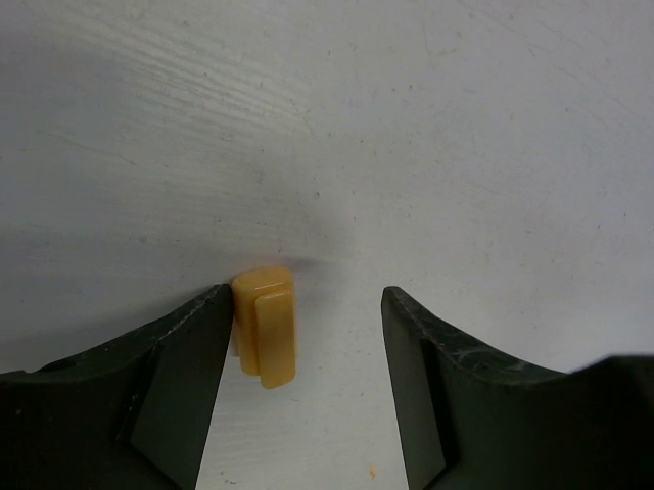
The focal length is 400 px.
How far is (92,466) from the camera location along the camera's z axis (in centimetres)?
6.5

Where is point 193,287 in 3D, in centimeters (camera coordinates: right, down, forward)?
(-4.5, 1.4, 14.5)

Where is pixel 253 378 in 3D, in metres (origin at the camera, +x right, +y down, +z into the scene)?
(-0.028, 0.055, 0.170)

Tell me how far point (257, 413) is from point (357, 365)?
0.05 m

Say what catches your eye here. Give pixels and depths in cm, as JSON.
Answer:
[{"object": "small orange cap", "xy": [266, 327], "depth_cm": 14.7}, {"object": "white bench", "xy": [460, 123], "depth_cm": 18.1}]

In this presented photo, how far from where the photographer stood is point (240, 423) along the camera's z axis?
0.572 feet

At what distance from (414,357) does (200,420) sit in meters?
0.06

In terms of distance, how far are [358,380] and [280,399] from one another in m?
0.04

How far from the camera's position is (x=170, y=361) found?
9.1 cm

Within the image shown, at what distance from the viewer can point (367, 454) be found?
22.4 centimetres

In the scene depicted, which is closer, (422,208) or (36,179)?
(36,179)

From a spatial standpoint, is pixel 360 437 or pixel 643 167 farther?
pixel 643 167

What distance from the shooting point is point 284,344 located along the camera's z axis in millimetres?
154

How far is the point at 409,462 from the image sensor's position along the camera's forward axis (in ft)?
0.34

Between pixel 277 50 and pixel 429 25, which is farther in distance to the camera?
pixel 429 25

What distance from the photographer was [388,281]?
190 mm

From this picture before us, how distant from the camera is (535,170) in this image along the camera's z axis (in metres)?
0.22

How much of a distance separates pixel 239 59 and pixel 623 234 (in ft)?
0.98
